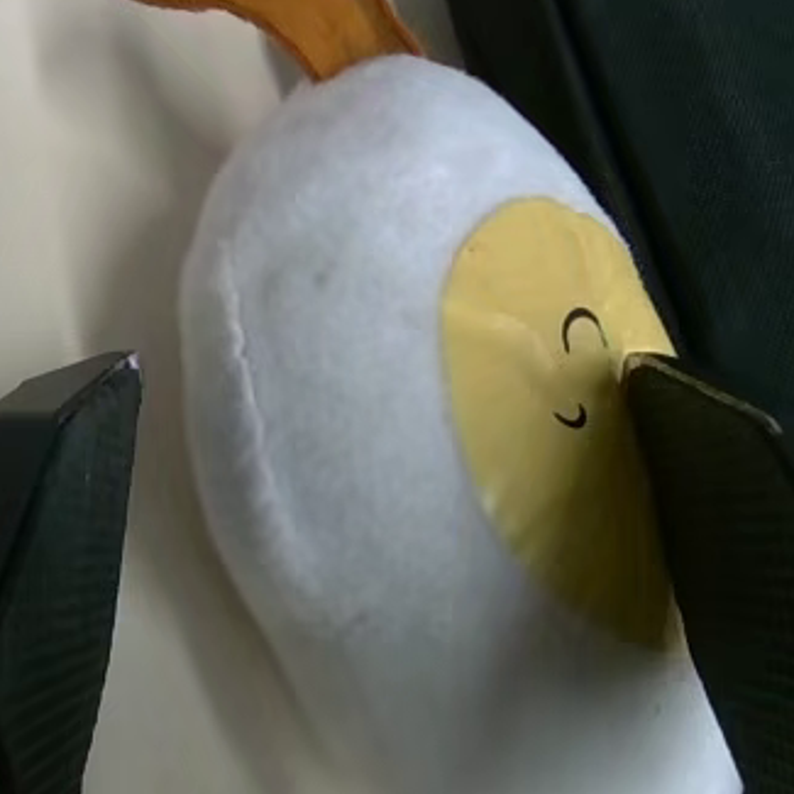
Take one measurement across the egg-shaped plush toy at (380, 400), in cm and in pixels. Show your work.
Actual span ≈ 4.8 cm
Endpoints: (187, 430), (622, 363)
Span in pixels = √((622 - 187)² + (430 - 363)²) = 440 px
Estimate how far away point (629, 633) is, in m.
0.091
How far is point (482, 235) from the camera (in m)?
0.104
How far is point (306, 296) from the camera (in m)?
0.097
